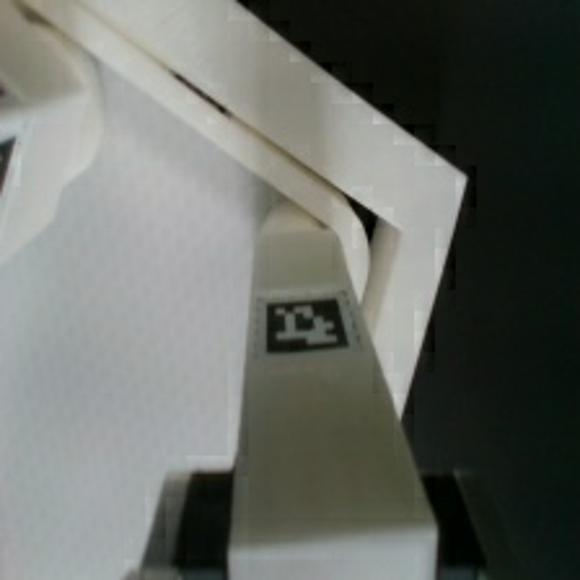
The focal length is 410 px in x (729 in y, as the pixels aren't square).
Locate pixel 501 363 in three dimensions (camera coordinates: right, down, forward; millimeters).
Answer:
(106, 23, 210)

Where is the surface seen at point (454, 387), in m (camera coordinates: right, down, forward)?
(0.082, 0.029, 0.210)

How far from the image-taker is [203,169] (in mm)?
181

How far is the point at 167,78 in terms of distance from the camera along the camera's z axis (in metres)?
0.15

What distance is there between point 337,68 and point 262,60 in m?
0.04

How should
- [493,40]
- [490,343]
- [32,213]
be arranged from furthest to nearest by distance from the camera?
[490,343] > [493,40] > [32,213]

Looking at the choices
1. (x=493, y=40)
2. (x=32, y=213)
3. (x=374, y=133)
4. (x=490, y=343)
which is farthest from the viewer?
(x=490, y=343)

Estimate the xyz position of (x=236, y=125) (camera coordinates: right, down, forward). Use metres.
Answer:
(-0.021, -0.034, 0.153)

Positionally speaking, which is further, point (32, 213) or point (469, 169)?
point (469, 169)

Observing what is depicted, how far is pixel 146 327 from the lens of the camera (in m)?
0.19

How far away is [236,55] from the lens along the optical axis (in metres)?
0.15

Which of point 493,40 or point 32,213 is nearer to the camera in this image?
point 32,213

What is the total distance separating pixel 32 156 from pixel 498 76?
0.608 feet

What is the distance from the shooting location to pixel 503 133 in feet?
0.62

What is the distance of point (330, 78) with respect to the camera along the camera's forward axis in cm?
15.3

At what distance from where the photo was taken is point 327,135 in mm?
157

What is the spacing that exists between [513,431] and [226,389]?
151 mm

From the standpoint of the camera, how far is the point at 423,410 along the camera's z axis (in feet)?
0.69

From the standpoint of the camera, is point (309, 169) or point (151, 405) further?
point (151, 405)

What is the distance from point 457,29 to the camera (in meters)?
0.18

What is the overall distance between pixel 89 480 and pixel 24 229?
94mm

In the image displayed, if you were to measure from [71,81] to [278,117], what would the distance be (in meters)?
0.07

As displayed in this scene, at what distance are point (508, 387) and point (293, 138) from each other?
5.48 inches
